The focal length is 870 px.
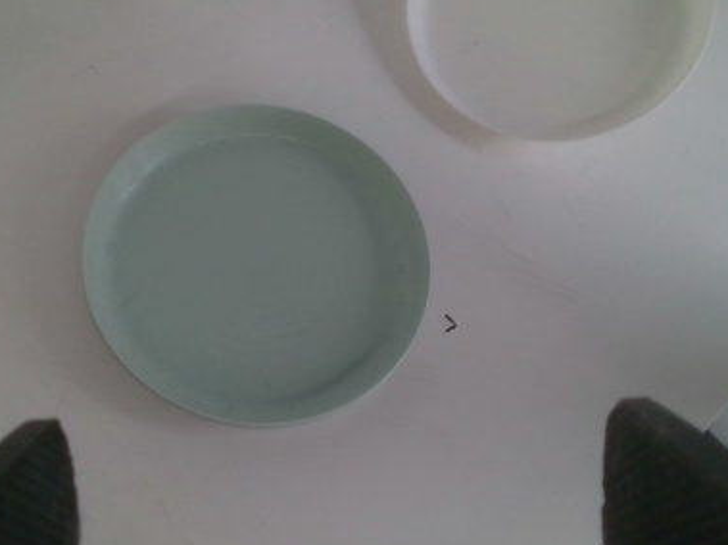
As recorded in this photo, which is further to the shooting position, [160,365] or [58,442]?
[160,365]

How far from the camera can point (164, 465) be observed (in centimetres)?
43.3

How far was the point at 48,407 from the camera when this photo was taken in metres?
0.433

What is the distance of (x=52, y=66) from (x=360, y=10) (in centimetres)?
21.2

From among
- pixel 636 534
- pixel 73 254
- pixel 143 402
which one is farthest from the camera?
pixel 73 254

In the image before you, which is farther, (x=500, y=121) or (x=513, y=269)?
(x=500, y=121)

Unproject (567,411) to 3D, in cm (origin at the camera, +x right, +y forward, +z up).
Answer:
(11.3, 49.4, -7.7)

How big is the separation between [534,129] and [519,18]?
9.7cm

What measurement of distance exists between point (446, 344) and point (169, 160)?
195 millimetres

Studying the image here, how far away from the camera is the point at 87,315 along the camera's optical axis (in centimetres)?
46.0

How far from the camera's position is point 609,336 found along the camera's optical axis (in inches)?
20.52

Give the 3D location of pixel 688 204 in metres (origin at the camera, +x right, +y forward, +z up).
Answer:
(0.209, 0.577, 0.044)

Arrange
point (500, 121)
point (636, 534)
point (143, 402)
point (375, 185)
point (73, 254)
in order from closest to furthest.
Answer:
point (636, 534), point (143, 402), point (73, 254), point (375, 185), point (500, 121)

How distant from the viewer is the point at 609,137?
1.930 ft

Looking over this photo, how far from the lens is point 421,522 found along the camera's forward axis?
0.450m

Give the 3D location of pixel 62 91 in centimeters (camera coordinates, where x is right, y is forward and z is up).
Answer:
(-18.4, 52.3, 11.1)

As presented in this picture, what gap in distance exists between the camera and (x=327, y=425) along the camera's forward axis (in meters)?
0.461

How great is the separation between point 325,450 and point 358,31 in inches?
11.59

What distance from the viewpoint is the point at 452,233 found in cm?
53.1

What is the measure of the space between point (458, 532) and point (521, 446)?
0.199 feet

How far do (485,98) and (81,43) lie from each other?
10.44 inches

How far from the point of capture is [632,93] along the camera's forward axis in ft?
1.895
